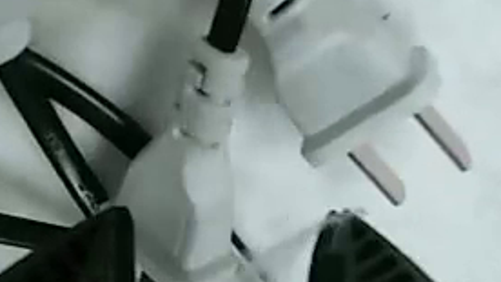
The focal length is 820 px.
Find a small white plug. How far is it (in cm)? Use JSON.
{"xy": [178, 186], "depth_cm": 12.1}
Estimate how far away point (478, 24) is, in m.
0.13
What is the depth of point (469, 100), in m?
0.13
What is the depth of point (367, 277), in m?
0.11
